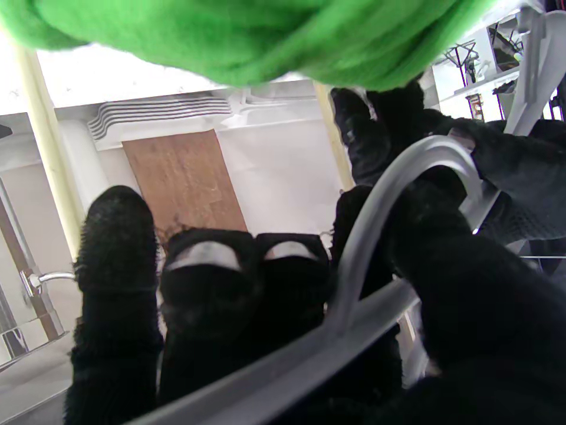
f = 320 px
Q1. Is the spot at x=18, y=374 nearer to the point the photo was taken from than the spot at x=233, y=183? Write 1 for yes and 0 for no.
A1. 1

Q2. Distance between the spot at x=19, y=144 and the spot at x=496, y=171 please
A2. That's roughly 51.2 cm.

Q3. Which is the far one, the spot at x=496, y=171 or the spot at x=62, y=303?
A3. The spot at x=62, y=303 is further away.

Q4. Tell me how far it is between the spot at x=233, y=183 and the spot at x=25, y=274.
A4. That's roughly 32.7 cm.

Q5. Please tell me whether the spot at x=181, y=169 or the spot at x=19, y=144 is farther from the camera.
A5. The spot at x=181, y=169 is further away.

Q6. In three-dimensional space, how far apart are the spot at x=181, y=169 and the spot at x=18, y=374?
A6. Estimated: 33.6 cm.

